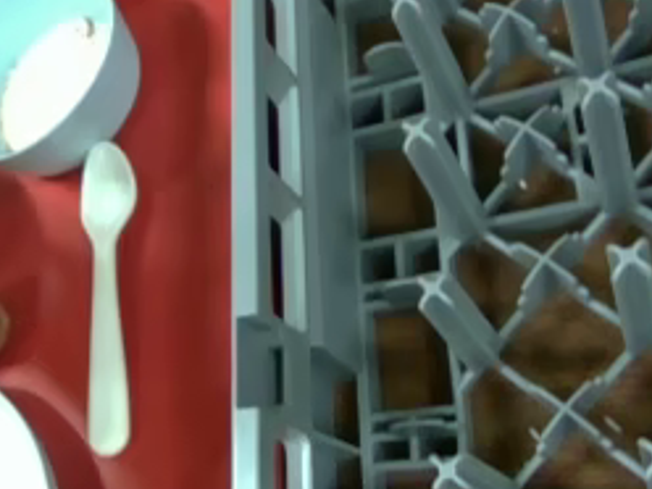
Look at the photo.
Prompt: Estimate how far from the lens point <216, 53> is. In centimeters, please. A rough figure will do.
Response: 44

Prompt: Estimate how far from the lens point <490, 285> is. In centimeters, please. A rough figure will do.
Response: 34

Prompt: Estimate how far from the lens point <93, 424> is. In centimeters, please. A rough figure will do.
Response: 38

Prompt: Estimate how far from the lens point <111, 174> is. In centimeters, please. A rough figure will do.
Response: 42

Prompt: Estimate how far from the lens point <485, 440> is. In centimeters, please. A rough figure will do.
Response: 32

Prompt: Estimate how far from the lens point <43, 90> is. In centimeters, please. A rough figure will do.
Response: 46

